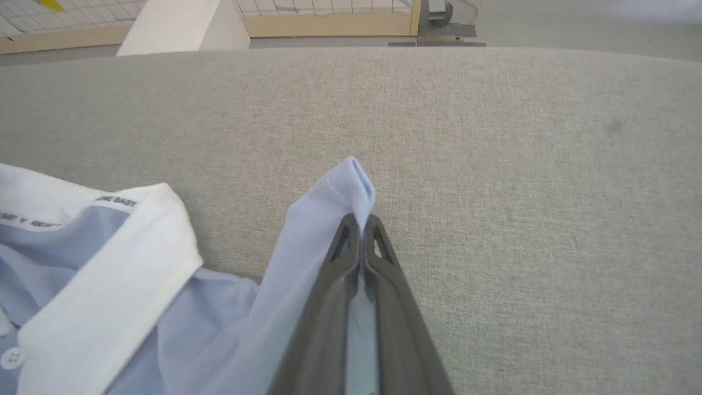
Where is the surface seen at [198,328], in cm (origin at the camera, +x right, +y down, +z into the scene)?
(-8.1, 7.1, 14.2)

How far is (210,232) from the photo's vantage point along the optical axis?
178 mm

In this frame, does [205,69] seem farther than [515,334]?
Yes

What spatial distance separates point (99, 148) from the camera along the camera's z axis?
0.715 ft

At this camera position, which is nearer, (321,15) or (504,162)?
(504,162)

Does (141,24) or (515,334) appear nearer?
(515,334)

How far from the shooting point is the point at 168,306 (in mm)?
147

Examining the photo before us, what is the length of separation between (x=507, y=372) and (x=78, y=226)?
0.258 m

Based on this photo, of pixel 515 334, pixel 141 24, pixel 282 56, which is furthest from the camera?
pixel 141 24

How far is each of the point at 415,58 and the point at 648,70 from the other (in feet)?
0.643

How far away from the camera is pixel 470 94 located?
209 mm

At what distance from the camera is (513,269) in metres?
0.154

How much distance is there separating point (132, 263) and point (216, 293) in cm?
4.9

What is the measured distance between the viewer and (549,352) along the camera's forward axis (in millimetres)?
137

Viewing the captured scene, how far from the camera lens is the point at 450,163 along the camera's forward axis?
0.184 m

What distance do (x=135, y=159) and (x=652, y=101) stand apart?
0.407 metres

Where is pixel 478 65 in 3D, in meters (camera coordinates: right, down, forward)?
(0.107, -0.109, 0.225)

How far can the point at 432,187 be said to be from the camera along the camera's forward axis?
17.8cm

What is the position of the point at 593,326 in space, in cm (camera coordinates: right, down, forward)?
(13.2, 7.1, 14.1)

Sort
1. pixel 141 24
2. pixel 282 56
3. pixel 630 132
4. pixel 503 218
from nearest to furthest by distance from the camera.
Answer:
pixel 503 218, pixel 630 132, pixel 282 56, pixel 141 24

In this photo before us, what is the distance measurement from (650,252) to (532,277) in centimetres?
7.8

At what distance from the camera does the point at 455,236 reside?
6.44 inches

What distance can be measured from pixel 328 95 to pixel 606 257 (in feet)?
0.708
